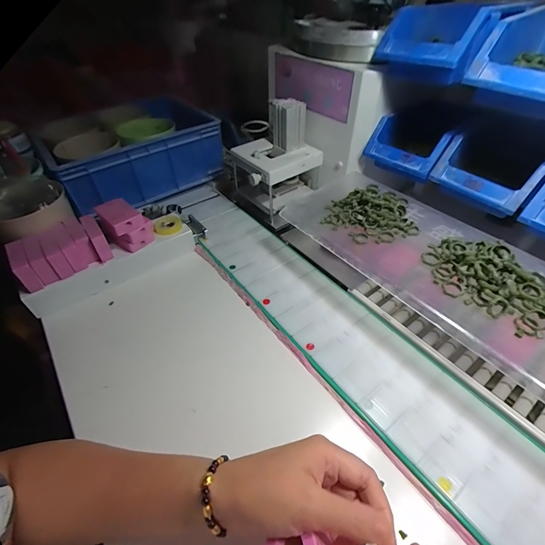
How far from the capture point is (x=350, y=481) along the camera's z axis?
9.18 inches

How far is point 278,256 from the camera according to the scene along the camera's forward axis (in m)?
0.53

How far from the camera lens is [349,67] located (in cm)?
48.0

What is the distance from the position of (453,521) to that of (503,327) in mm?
186

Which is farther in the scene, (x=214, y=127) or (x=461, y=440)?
(x=214, y=127)

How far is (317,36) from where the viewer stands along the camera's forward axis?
1.660 feet

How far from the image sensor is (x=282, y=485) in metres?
0.21

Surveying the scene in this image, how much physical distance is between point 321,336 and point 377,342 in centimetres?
7.2

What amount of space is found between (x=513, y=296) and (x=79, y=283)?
53.9 cm

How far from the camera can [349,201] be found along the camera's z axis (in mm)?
444

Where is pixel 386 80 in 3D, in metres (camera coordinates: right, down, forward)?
(0.174, -0.293, 0.475)

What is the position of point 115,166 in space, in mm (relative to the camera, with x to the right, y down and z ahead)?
(-278, -189, 553)

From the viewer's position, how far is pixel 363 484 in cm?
23.3

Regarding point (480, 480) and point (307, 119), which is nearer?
point (480, 480)

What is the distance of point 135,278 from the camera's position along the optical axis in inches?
19.54

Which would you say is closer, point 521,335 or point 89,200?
point 521,335

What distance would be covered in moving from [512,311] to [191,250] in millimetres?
451

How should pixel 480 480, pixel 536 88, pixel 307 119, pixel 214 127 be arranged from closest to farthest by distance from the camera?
pixel 480 480 < pixel 536 88 < pixel 307 119 < pixel 214 127

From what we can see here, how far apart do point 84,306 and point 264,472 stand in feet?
1.25

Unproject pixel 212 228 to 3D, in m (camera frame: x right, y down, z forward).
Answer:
(-0.111, -0.081, 0.576)

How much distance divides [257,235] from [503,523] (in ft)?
1.55

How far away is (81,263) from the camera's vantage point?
17.51 inches

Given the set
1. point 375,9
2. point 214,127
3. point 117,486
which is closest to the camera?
point 117,486
